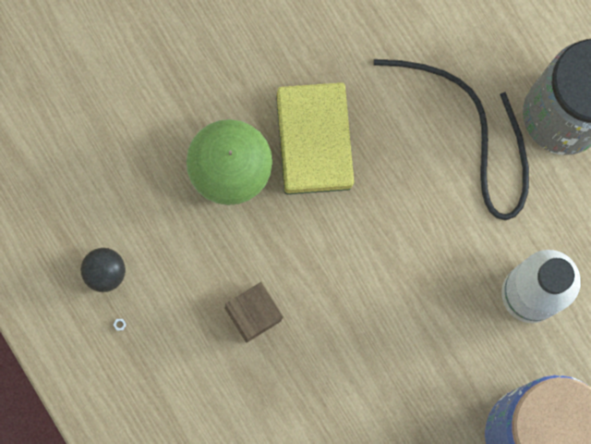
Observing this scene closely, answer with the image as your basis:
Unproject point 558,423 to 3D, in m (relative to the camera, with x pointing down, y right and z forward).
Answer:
(0.166, 0.217, 1.555)

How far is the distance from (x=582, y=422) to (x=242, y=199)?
1.166ft

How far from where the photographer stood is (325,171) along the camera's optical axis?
5.542 feet

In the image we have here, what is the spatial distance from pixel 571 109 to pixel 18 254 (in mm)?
505

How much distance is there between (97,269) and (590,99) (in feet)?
1.480

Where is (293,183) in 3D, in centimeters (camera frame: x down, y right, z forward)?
(-3.4, -0.2, 168.6)

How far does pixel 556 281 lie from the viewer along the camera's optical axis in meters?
1.591

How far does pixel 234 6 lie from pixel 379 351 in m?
0.344

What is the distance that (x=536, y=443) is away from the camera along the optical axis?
1.551 metres

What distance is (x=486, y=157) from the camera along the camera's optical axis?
1722 millimetres

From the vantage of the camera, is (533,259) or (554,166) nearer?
(533,259)

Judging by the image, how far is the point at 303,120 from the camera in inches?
66.77

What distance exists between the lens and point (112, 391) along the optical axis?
1.671m

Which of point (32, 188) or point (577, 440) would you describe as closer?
point (577, 440)

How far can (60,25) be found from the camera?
5.656 feet

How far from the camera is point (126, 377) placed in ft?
5.492

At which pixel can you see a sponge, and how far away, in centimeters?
[314,138], 169.4 centimeters

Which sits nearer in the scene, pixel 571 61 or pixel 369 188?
pixel 571 61
